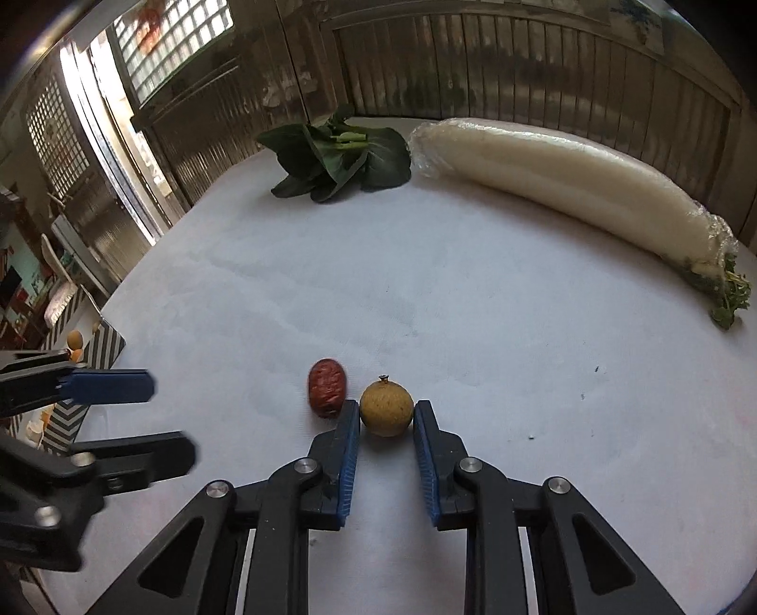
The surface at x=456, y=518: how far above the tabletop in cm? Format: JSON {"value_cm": 4.6}
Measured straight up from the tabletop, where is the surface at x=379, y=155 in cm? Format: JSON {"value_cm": 2.5}
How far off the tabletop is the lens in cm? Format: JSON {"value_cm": 12.9}
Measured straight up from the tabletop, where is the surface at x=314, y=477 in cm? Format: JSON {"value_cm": 4.9}
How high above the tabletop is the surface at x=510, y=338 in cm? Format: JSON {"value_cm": 0.0}
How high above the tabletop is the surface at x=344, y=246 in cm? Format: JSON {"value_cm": 0.0}
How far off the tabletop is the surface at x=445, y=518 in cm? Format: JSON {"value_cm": 4.7}
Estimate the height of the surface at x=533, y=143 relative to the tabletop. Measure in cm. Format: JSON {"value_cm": 5.6}
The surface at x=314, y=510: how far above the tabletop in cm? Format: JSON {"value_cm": 5.4}
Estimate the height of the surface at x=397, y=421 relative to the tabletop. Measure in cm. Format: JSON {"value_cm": 1.7}
